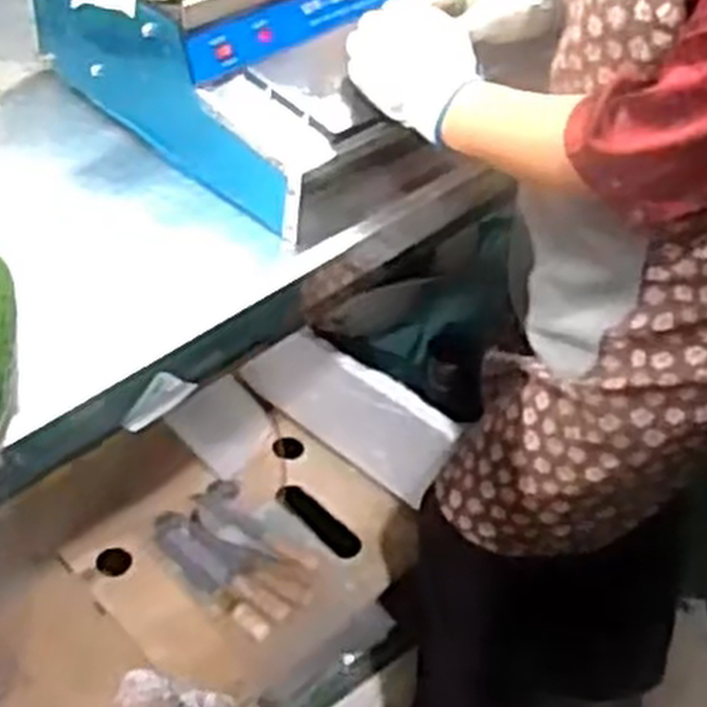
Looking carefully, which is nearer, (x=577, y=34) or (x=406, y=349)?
(x=577, y=34)

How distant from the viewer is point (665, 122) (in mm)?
731

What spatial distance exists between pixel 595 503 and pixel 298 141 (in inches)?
17.56

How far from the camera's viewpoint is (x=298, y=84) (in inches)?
37.85

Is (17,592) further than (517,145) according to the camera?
Yes

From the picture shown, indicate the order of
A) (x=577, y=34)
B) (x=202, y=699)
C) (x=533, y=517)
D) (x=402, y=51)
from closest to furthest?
(x=577, y=34)
(x=402, y=51)
(x=533, y=517)
(x=202, y=699)

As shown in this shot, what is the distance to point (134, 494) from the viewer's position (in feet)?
4.94

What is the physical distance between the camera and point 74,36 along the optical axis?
1.07m

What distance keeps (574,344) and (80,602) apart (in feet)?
2.34

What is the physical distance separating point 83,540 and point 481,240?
673mm

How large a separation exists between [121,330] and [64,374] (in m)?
0.07

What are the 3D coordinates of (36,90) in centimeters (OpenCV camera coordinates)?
(-35.3, -29.3, 115.5)

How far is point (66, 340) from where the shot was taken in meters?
0.88

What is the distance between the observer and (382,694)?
4.958 feet

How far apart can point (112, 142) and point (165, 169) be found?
0.244 feet

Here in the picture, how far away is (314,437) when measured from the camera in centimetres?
156.2

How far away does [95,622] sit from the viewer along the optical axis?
1.35m

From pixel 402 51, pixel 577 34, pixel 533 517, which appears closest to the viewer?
pixel 577 34

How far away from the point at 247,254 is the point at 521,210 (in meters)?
0.28

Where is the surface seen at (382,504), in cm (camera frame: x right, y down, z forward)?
(3.7, 20.1, 149.0)

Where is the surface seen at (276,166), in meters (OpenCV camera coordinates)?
(-0.066, -0.161, 0.921)

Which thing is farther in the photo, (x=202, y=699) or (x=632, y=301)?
(x=202, y=699)

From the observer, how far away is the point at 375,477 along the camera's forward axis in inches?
59.36
